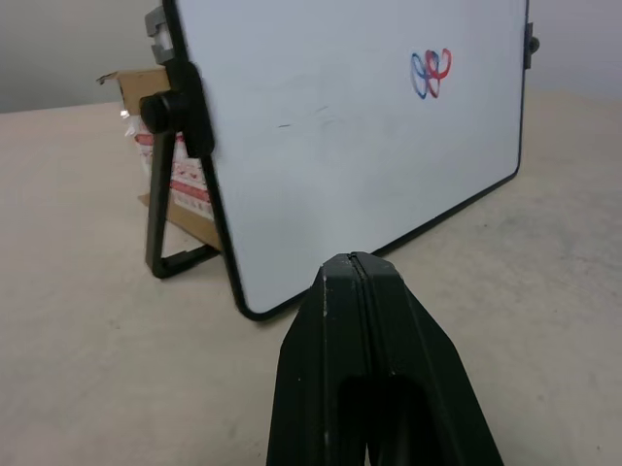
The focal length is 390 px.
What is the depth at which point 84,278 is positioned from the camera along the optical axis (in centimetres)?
23.0

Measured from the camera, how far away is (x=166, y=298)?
211 mm

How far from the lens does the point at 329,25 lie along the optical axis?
17.4 centimetres

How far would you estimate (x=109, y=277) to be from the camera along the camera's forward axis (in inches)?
9.05

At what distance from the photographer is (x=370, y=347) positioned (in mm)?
63

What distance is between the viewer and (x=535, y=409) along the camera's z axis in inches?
5.73

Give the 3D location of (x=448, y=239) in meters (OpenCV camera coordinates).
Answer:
(0.091, 0.003, 0.255)

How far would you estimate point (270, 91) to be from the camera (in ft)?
0.528

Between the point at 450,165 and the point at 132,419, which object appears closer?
the point at 132,419

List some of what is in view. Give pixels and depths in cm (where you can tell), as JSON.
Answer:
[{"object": "whiteboard", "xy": [340, 146], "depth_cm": 19.2}, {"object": "cardboard box", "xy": [144, 87]}]

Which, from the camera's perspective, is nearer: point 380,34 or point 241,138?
point 241,138

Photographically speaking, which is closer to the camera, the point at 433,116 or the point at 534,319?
the point at 534,319

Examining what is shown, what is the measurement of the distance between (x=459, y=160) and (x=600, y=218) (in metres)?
0.111

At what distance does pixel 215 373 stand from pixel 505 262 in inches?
6.97

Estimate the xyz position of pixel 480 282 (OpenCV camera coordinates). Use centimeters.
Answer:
(9.6, 2.7, 21.6)

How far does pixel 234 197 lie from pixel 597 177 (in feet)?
1.096

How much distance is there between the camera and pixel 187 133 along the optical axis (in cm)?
14.2

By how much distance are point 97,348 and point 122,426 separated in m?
0.049
